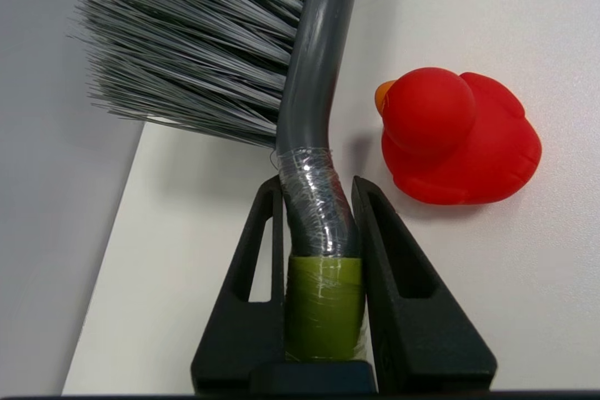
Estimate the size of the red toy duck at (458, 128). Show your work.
Real size ≈ 4.4 cm
Endpoints: (451, 72), (469, 204)
Apparent size = √((469 - 451)² + (204 - 72)²) = 133 px
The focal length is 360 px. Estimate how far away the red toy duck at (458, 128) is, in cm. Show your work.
Distance = focal length · real size / apparent size = 360 · 4.4 / 133 = 11.9 cm
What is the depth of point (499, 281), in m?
0.132
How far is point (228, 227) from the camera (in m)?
0.185
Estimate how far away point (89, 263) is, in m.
0.219
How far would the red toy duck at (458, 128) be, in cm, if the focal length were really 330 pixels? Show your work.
Distance = focal length · real size / apparent size = 330 · 4.4 / 133 = 10.9 cm
